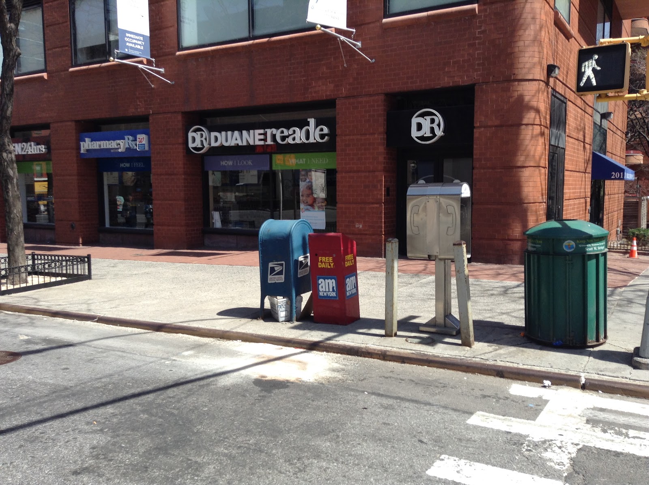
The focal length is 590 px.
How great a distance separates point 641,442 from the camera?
14.6 ft

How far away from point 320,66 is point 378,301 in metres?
6.95

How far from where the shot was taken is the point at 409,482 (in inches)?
152

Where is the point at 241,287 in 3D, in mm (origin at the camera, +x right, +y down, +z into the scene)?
(-1506, 825, 10773)

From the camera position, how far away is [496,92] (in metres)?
12.0

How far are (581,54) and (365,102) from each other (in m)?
6.00

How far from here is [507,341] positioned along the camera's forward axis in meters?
6.91

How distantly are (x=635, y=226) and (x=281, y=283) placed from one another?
19.0 meters

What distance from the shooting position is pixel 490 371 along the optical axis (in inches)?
239

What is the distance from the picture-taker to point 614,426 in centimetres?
477

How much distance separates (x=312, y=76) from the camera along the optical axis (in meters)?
14.1

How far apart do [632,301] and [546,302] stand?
3.14 meters

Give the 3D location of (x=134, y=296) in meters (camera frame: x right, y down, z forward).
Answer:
(-3.32, 0.95, 10.37)

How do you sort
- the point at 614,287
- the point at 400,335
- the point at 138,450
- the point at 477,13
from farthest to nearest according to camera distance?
the point at 477,13 > the point at 614,287 > the point at 400,335 > the point at 138,450

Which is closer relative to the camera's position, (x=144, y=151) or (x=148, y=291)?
(x=148, y=291)

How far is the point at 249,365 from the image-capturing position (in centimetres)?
653

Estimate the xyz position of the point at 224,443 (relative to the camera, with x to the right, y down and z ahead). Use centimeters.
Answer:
(-76, 152, 449)

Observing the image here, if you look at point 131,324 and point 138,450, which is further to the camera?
point 131,324

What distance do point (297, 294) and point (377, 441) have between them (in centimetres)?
380

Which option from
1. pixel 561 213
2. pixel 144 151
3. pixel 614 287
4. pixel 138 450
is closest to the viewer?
pixel 138 450

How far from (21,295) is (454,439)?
9105mm

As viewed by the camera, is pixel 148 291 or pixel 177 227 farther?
pixel 177 227

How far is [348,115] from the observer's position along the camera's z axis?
13.7 metres
